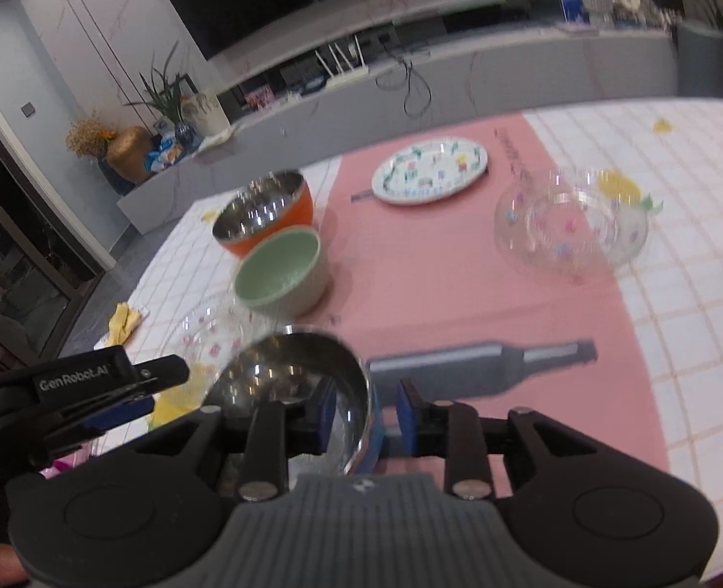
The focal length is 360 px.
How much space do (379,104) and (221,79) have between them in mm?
878

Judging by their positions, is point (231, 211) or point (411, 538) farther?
point (231, 211)

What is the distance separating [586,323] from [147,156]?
220.6 cm

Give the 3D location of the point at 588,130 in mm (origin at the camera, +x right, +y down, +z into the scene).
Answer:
(297, -217, 376)

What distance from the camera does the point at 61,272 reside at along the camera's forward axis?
77.89 inches

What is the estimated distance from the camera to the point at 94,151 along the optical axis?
163.9 centimetres

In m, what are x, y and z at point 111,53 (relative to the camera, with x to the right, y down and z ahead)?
(-1.415, -1.361, 1.345)

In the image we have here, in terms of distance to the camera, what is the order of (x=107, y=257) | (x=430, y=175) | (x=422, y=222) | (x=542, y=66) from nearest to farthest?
1. (x=422, y=222)
2. (x=430, y=175)
3. (x=542, y=66)
4. (x=107, y=257)

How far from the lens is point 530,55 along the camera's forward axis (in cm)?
107.5

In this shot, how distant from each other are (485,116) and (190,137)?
143.2cm

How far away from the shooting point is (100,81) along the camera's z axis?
1.474 m

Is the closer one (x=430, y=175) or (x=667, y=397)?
(x=667, y=397)

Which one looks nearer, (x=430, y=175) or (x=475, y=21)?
(x=430, y=175)

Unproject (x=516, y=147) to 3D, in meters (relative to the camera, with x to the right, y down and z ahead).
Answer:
(0.193, -0.184, 0.401)

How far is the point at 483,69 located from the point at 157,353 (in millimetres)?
1416

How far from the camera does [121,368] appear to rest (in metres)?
0.135

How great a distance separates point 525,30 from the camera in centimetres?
114.6

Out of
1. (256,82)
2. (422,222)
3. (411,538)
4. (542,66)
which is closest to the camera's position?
(411,538)

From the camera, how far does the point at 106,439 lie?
0.349m

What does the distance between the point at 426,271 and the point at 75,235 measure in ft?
7.944

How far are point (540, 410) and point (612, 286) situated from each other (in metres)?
0.119

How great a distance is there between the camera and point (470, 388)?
9.35 inches

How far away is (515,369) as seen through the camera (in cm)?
23.2
